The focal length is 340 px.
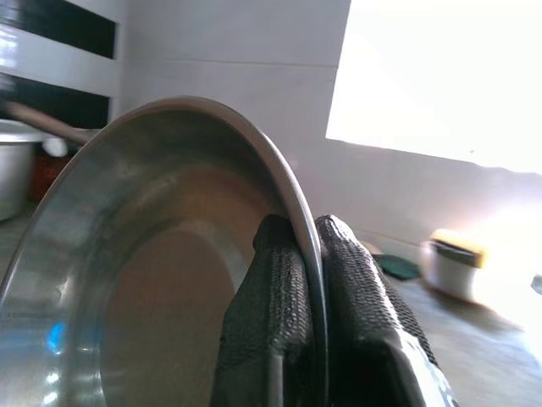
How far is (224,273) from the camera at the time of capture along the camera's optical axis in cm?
13.3

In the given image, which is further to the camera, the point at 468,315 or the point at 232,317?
the point at 468,315

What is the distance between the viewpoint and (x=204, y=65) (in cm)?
81.0

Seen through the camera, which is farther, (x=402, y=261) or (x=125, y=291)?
(x=402, y=261)

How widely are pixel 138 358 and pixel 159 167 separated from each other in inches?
3.34

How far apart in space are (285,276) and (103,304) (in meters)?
0.142

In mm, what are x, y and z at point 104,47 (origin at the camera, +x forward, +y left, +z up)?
(881, 433, 392)

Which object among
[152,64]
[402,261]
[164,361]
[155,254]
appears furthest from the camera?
[152,64]

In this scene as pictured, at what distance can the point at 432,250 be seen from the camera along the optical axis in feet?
1.588

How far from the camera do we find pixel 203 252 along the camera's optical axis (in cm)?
14.5

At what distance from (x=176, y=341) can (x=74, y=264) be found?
0.261 feet

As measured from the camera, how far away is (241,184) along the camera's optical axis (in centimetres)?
13.2

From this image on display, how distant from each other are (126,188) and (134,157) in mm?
20

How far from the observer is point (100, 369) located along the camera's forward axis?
0.159 metres

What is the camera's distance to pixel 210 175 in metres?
0.144

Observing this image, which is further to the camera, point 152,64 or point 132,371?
point 152,64

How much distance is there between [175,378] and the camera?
0.132m

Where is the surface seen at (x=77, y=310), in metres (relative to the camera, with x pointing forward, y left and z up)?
(0.173, 0.099, -0.057)

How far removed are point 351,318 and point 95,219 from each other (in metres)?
0.158

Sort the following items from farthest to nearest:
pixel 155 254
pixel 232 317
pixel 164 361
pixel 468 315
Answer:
pixel 468 315, pixel 155 254, pixel 164 361, pixel 232 317

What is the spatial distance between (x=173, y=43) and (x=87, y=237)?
0.790 metres

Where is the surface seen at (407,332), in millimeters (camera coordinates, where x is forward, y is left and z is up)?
(59, -23, -23)

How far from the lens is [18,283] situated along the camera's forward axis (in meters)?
0.167
